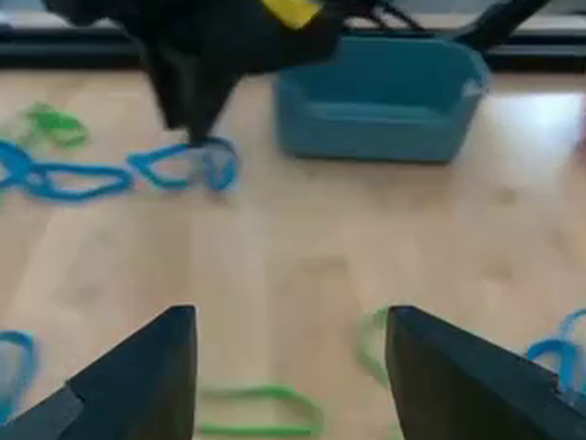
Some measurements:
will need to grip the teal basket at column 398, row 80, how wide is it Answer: 138 mm
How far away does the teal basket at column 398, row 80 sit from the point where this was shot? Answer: 502 mm
